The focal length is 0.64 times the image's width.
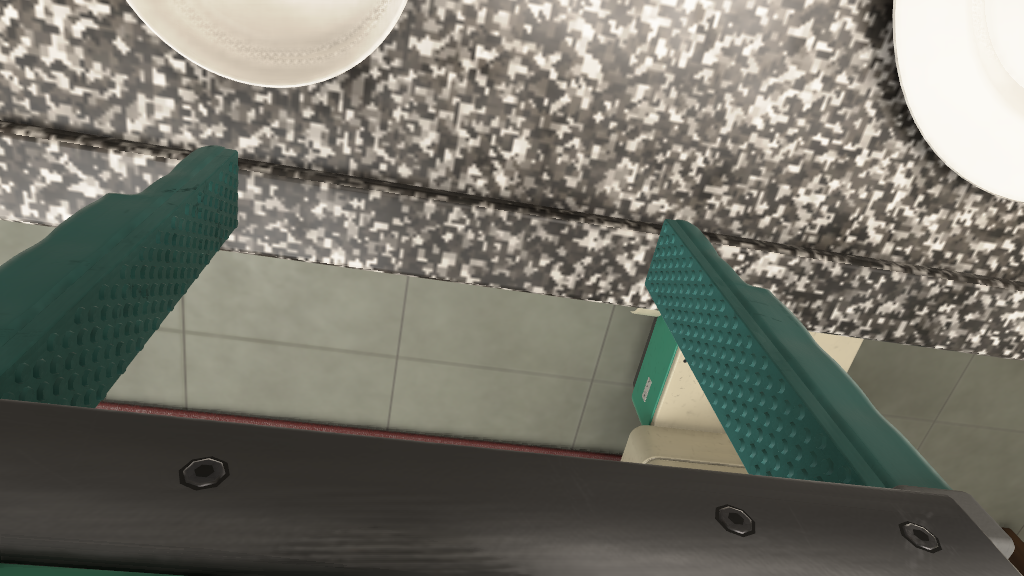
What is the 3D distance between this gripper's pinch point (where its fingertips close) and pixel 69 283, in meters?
0.111

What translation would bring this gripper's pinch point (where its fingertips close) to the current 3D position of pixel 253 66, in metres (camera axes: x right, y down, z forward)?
(-0.092, -0.073, 0.075)

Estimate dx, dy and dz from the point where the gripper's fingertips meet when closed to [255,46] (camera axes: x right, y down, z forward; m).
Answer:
(-0.095, -0.085, 0.086)

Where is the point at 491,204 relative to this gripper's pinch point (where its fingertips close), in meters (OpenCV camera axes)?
(0.007, -0.023, 0.143)

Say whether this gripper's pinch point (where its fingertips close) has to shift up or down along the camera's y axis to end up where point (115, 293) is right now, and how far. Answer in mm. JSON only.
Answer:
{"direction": "down", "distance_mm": 22}

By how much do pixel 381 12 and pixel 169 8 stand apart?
0.279 ft

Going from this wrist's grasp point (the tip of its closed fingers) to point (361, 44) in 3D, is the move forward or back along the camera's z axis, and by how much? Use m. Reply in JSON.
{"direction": "forward", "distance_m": 0.073}

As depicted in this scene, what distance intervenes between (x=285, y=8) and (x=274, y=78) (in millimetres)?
44

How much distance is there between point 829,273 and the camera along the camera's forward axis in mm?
381

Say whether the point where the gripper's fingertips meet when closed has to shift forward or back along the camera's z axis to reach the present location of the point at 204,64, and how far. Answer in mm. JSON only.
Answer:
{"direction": "forward", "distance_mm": 62}

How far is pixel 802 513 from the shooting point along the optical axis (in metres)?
0.081

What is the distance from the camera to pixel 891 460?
11.3 centimetres

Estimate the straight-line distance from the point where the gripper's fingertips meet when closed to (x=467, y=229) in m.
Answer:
0.147

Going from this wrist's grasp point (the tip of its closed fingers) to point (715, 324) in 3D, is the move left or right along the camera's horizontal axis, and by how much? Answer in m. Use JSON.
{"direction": "right", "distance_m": 0.068}

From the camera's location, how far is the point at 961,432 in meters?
1.705

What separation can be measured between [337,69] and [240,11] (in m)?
0.062

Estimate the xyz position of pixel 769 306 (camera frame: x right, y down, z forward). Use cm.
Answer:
(6.2, 0.4, 16.2)

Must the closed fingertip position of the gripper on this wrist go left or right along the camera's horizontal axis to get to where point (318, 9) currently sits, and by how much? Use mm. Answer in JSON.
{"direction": "left", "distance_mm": 69}

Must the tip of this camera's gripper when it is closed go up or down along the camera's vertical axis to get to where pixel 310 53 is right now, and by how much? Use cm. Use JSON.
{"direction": "up", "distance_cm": 8.3}

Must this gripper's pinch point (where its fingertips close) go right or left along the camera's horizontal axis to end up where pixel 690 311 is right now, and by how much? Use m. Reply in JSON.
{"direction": "right", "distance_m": 0.066}
